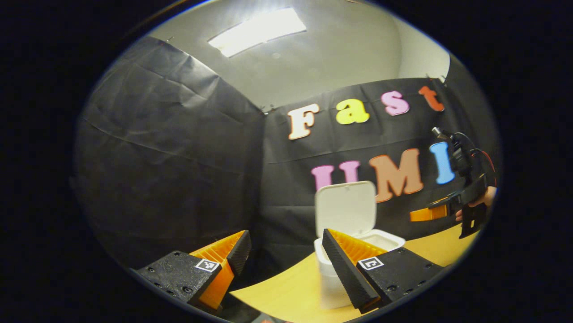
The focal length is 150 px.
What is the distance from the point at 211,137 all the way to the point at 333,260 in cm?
70.2

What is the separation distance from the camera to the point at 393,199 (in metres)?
0.61

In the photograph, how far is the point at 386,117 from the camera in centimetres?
69.7

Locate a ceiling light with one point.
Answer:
[258, 31]

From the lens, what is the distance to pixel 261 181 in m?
1.05

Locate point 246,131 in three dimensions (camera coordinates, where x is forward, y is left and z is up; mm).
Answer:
(924, 274, 243)

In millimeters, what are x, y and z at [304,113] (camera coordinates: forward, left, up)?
(1036, -143, 434)

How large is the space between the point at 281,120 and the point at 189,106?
0.77 meters

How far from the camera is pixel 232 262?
7.6 cm

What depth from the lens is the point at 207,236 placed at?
47.6cm

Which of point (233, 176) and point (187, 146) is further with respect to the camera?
point (233, 176)

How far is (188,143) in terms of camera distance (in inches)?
18.86

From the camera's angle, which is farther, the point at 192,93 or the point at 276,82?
the point at 276,82

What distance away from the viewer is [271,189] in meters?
1.03

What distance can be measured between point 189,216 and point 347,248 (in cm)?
57.1

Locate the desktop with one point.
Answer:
[286, 291]

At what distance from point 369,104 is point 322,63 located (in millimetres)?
1097

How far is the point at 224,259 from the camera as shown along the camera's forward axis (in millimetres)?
75

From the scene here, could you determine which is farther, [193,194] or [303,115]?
[303,115]
